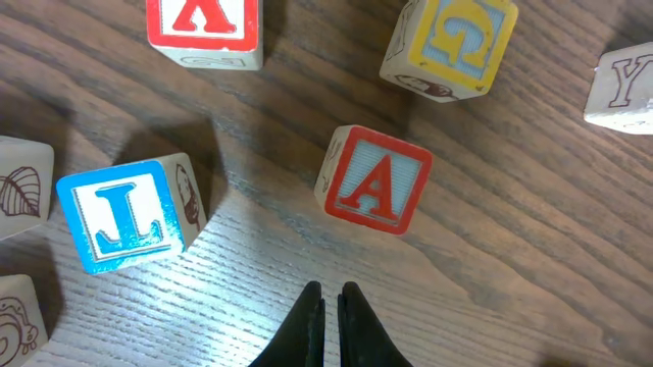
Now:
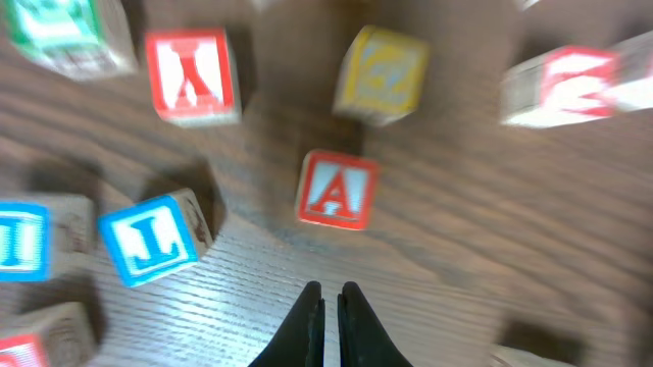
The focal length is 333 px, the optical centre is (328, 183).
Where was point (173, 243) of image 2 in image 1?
[155, 222]
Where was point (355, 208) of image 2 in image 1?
[396, 208]
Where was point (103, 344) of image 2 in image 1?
[57, 328]
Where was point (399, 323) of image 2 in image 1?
[415, 342]
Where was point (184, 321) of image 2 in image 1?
[160, 313]
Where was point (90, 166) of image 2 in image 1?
[57, 107]
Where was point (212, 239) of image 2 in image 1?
[206, 219]
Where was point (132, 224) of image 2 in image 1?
[101, 192]
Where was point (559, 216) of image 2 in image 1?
[619, 242]
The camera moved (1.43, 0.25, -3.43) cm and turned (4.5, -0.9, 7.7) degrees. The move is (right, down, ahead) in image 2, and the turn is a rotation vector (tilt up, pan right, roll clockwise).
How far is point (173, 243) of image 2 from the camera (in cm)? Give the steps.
Match in image 1: (155, 222)
Lens distortion: small
Without the rotation = (155, 222) rotated by (-4.5, 0.9, -7.7) degrees = (168, 271)
Parallax in y = 271 - 243 = 28 px
Pixels from centre = 271 - 183 = 88 px
Depth = (focal length * move down - pixels from centre * move ahead) / parallax = (333 * 0.25 - 88 * (-3.43)) / 28 = (83.25 - (-301.84)) / 28 = 385.09 / 28 = 13.8 cm
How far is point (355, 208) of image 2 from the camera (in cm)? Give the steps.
Match in image 1: (396, 208)
Lens distortion: small
Without the rotation = (396, 208) rotated by (-4.5, 0.9, -7.7) degrees = (407, 225)
Parallax in x = 407 - 355 = 52 px
Pixels from centre = 407 - 328 = 79 px
Depth = (focal length * move right - pixels from centre * move ahead) / parallax = (333 * 1.43 - 79 * (-3.43)) / 52 = (476.19 - (-270.97)) / 52 = 747.16 / 52 = 14.4 cm
